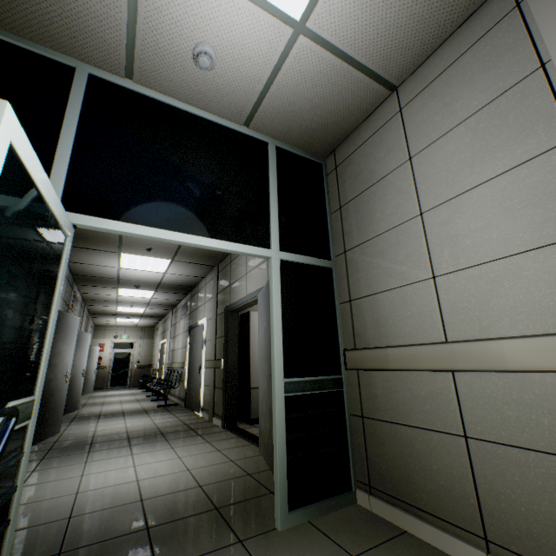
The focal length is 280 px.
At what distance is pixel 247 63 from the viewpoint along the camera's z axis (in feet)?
6.98

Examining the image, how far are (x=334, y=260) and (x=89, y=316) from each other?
12.9 metres

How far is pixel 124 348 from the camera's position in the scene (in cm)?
1561

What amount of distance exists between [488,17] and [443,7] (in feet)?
0.95

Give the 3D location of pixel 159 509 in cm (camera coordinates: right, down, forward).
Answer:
(-95, 185, 222)

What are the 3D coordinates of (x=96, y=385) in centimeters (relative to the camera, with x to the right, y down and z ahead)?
(-940, 557, 1443)

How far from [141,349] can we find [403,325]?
16.7 metres

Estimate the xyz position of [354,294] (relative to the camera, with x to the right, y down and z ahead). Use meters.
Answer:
(0.70, 0.15, 2.55)

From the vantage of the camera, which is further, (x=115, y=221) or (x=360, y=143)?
(x=360, y=143)

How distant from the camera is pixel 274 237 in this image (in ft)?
8.29

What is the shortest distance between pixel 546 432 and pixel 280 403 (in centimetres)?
152

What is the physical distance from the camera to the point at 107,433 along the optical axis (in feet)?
15.8

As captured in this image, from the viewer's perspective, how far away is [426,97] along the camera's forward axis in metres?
2.12

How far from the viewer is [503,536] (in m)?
1.42

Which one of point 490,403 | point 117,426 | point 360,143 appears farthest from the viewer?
point 117,426

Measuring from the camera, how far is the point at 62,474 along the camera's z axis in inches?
119

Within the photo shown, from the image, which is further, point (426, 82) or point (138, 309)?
point (138, 309)

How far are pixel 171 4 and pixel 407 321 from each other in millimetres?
2634

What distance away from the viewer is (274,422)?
2098 mm

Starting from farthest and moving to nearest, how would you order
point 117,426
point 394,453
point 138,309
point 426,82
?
point 138,309
point 117,426
point 426,82
point 394,453

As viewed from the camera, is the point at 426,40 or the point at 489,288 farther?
the point at 426,40

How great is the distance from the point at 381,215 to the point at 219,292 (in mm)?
4443

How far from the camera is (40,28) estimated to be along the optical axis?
1866mm
